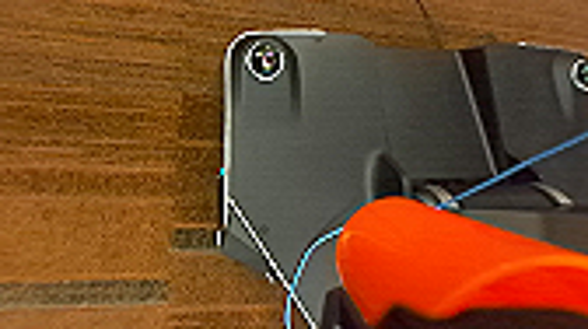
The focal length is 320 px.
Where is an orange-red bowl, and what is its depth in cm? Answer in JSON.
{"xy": [456, 264], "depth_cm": 10.5}
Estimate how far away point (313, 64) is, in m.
0.466
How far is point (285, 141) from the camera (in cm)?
43.3
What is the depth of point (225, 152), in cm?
41.7
